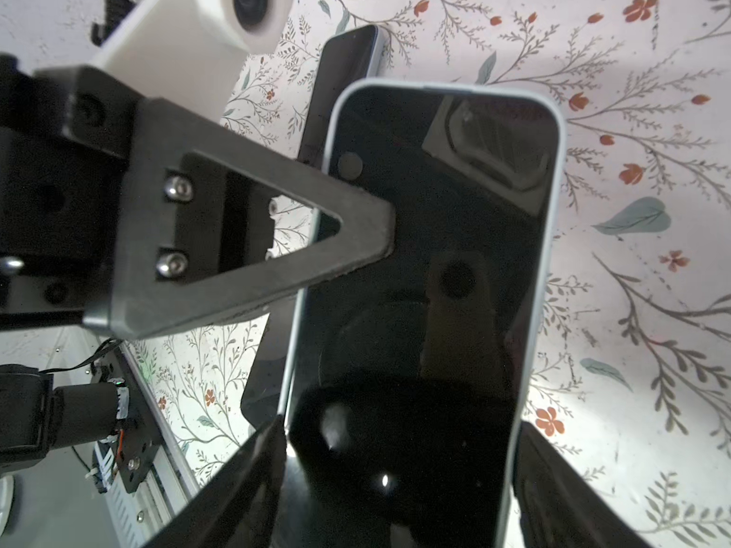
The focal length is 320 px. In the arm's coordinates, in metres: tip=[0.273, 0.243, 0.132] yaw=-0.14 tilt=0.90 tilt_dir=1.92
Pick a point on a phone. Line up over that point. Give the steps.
Phone: pixel (437, 278)
Where the gripper would land: (395, 439)
Offset right in the picture ≈ 0.017 m
Offset up in the picture ≈ 0.043 m
Picture right, in the arm's axes = (cos(yaw), sin(yaw)) = (cos(-0.14), sin(-0.14)) = (0.990, -0.140)
Picture up, in the arm's axes = (-sin(yaw), cos(yaw)) = (0.140, 0.990)
Move = offset right × picture right + offset up × picture up = 0.017 × (0.990, -0.140) + 0.043 × (0.140, 0.990) = (0.023, 0.040) m
New position = tip + move = (0.273, 0.243) + (0.023, 0.040) = (0.296, 0.283) m
Length of the move = √(0.023² + 0.040²) = 0.046 m
Lined up before moving (within 0.02 m)? 0.046 ≥ 0.02, so no
